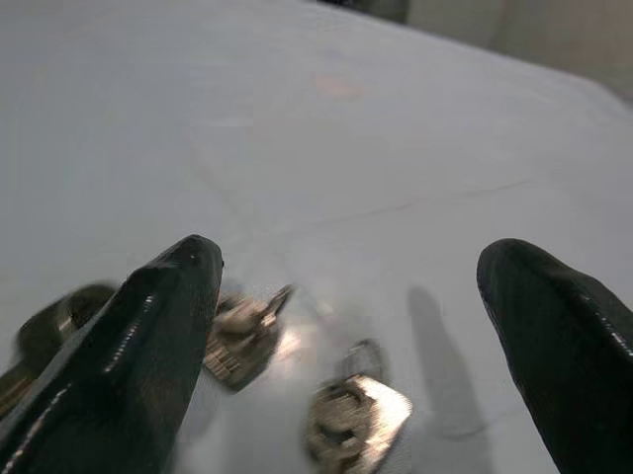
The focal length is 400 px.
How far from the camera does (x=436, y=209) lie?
0.23 m

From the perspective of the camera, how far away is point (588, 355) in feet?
0.21

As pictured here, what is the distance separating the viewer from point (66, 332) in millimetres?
113

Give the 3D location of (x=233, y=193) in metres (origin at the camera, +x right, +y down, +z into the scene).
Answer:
(-0.040, -0.019, 0.205)

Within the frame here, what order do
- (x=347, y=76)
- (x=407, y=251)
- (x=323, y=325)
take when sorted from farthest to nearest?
(x=347, y=76) → (x=407, y=251) → (x=323, y=325)

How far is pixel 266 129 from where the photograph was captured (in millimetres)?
266

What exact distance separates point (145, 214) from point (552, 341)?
16.1 centimetres

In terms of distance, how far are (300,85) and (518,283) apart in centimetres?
29.8

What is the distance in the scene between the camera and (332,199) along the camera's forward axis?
218 mm

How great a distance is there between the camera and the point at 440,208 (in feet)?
0.76

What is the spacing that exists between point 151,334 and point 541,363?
69 millimetres

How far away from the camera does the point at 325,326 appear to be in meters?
0.15

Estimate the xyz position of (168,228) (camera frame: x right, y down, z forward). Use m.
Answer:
(-0.063, -0.001, 0.175)

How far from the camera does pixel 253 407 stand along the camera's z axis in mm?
120

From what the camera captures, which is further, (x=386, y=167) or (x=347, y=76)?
(x=347, y=76)

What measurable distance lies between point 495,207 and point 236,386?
19.2 cm

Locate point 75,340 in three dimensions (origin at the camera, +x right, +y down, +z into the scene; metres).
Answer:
(-0.036, 0.017, 0.062)

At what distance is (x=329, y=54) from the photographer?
0.44 m

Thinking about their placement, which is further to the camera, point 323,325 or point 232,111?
point 232,111

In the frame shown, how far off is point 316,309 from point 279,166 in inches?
4.16

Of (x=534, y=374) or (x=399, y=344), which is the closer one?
(x=534, y=374)

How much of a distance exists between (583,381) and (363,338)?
8.9cm

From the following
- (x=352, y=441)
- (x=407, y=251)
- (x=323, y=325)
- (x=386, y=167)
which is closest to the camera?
(x=352, y=441)
